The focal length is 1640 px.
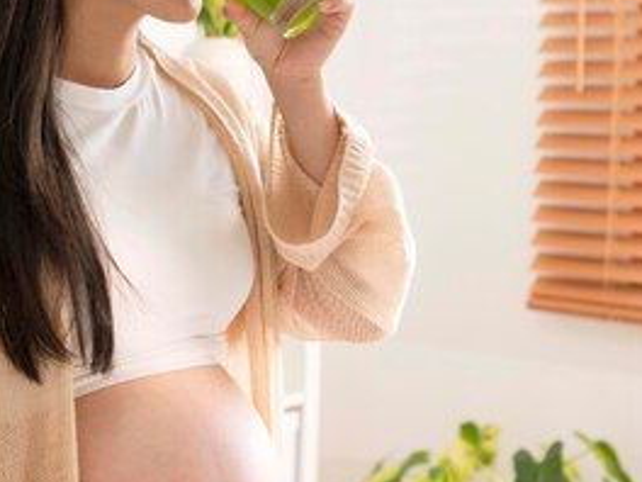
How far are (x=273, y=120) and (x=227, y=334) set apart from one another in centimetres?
23

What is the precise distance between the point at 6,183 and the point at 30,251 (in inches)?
2.6

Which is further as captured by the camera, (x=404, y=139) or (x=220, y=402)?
(x=404, y=139)

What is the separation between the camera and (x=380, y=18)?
3220 mm

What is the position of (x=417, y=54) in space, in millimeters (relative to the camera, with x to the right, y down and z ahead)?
(186, -360, 3176)

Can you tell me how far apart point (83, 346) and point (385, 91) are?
5.87ft

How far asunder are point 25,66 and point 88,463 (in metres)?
0.38

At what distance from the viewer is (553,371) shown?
3.05 meters

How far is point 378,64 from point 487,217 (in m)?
0.39

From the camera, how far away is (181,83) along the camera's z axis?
1708mm

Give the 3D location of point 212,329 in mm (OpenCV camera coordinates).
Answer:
(-110, 90, 1666)

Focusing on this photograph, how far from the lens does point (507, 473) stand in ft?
10.2

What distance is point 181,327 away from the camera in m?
1.63

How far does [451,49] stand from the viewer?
3.13m

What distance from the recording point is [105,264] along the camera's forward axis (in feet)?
5.08

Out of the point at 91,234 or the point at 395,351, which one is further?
the point at 395,351

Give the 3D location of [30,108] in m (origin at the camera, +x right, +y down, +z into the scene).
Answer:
(-0.27, -0.12, 1.50)

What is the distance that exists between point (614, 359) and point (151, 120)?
154 centimetres

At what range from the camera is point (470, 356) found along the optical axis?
124 inches

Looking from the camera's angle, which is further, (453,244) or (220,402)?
(453,244)

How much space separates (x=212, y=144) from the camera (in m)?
1.70
